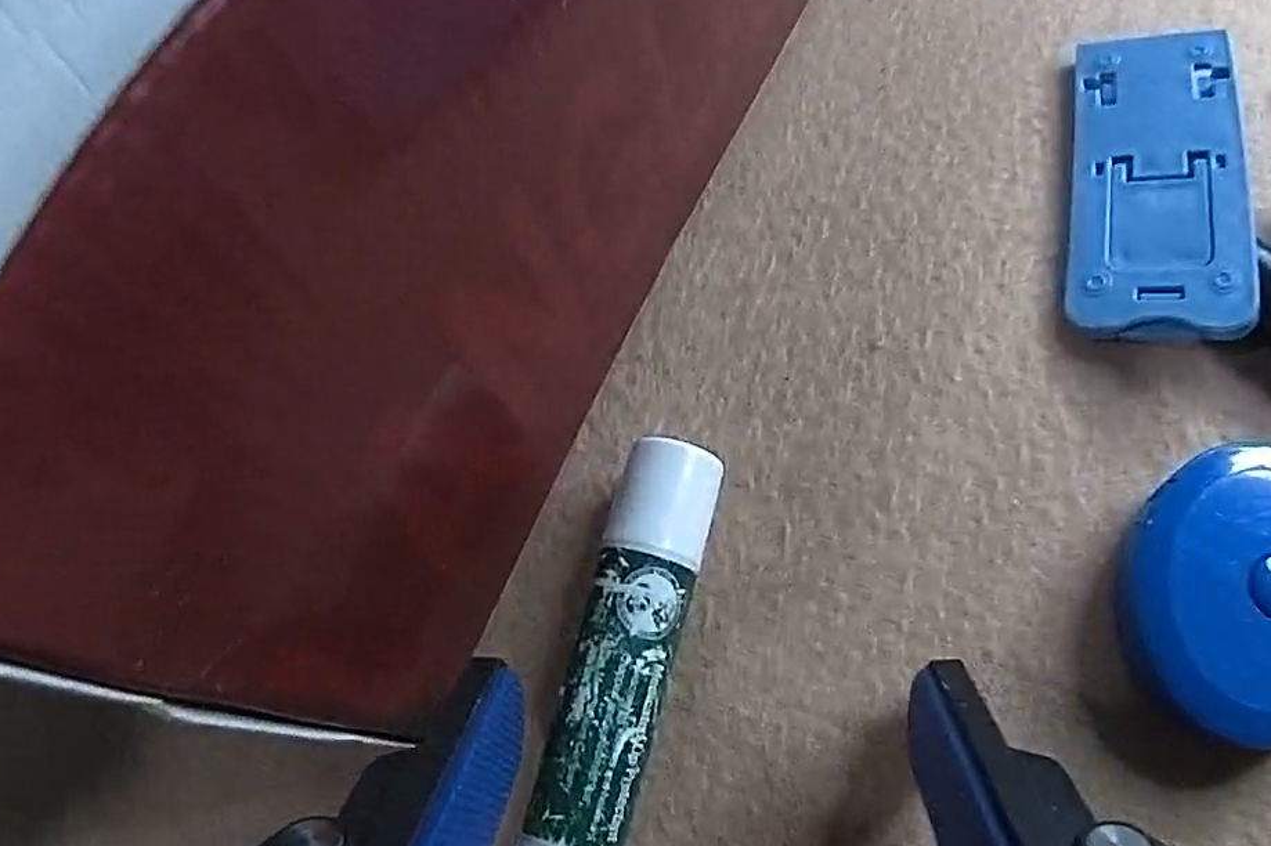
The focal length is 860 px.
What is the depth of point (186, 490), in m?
0.065
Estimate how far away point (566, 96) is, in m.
0.103
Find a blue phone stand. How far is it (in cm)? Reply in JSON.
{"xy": [1159, 190], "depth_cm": 13.9}
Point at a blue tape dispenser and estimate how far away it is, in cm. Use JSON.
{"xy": [1253, 599], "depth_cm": 11.0}
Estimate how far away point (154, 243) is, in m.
0.054
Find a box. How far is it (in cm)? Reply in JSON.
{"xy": [378, 217], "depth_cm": 7.9}
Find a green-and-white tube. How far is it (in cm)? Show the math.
Position in the image: (620, 673)
Edge pixels: (575, 655), (669, 681)
Apparent span = sqrt((669 - 575)^2 + (681 - 655)^2) = 98 px
Real span: about 1.4 cm
Depth = focal length * real span / apparent span = 860 * 1.4 / 98 = 12.3 cm
